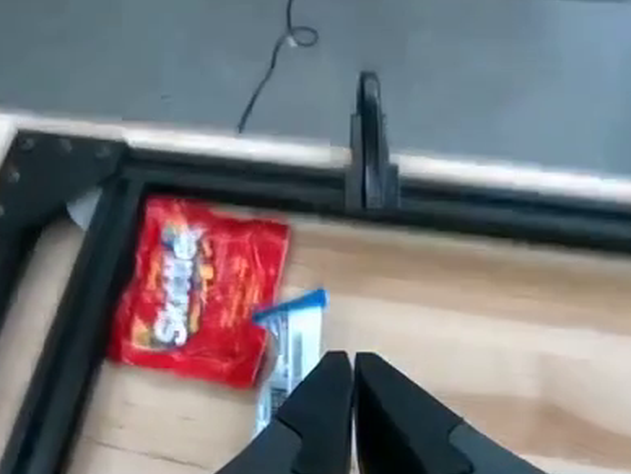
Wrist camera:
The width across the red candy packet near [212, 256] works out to 63 millimetres.
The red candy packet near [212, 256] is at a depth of 249 millimetres.
